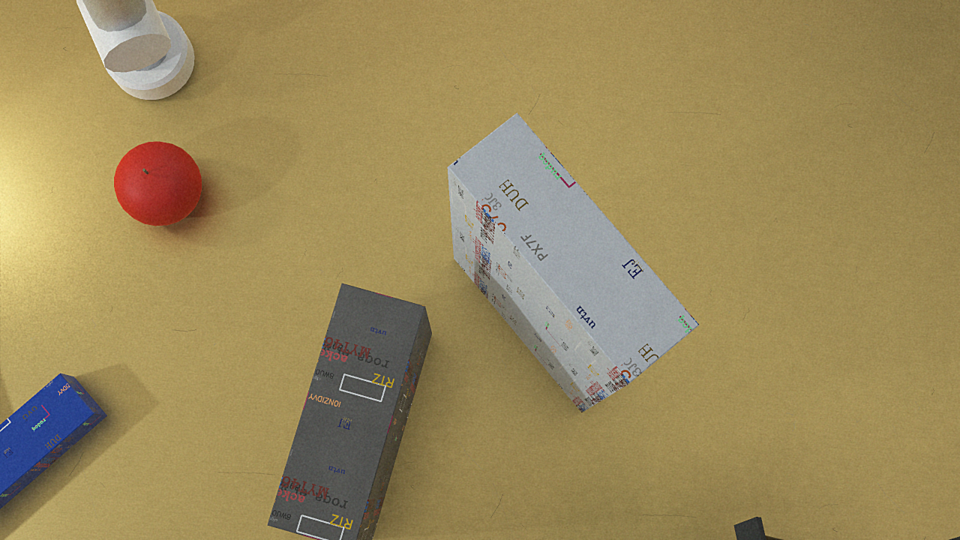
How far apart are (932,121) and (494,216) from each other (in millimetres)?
547

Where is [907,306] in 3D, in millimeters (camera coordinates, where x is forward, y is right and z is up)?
(1013, 394, -34)

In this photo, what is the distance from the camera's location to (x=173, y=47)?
3.337 feet

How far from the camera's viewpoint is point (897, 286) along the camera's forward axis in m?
1.017

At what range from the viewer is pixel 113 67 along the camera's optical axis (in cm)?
95.6

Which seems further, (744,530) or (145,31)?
(145,31)

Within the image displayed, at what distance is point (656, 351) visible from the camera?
699 millimetres

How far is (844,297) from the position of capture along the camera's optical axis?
1014 mm

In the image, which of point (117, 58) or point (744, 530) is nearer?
point (744, 530)

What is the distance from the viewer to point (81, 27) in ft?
3.468

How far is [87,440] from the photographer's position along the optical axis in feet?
3.225

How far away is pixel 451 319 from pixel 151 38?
35.8 cm

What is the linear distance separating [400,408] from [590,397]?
0.152 metres

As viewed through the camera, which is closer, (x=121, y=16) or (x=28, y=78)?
(x=121, y=16)

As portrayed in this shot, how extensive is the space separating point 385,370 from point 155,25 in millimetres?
367

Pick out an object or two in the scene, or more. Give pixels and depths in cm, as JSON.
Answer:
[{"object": "box", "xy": [353, 418], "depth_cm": 83.0}]

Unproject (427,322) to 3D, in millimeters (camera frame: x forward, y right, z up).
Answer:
(910, -44, -44)

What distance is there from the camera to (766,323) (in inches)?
39.72
